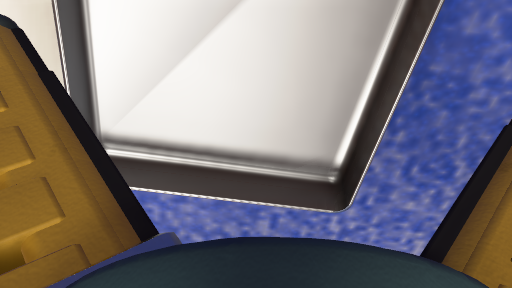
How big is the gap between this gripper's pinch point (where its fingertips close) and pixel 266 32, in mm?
126

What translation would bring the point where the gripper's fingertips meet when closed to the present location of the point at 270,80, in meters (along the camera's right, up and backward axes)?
(0.003, 0.023, -0.137)

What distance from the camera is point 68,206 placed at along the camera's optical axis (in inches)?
2.66

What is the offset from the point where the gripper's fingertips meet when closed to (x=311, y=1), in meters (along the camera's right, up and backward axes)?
(0.021, 0.056, -0.106)

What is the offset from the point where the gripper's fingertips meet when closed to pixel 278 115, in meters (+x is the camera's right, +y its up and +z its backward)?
(0.008, 0.006, -0.154)

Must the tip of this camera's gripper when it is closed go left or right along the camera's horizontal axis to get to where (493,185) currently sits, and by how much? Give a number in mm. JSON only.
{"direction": "right", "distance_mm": 37}

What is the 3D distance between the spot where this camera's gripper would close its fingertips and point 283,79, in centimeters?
13.9

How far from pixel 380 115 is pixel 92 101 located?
156mm

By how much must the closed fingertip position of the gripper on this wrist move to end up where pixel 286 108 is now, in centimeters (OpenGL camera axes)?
(1.2, 1.0, -15.0)

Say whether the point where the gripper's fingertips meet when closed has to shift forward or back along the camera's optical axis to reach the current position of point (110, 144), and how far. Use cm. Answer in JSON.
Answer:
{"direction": "forward", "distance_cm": 17.3}

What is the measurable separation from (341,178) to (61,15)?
0.183 m

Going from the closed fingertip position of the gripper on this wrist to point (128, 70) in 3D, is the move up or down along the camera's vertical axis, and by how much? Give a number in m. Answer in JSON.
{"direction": "up", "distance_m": 0.028}

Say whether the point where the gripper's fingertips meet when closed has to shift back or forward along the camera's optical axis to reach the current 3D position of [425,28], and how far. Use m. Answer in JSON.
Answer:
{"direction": "forward", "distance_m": 0.087}

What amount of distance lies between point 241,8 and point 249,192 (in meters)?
0.112

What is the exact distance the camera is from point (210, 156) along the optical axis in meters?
0.295

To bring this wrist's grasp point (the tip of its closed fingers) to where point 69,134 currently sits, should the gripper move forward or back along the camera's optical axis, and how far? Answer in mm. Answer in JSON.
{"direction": "back", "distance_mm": 38}

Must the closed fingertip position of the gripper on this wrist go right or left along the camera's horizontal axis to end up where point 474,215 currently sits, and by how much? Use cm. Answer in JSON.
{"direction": "right", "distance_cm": 3.1}

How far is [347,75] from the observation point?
0.251 meters

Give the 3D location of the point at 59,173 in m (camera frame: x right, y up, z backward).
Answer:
(-0.029, -0.004, -0.071)

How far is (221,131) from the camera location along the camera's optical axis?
281mm
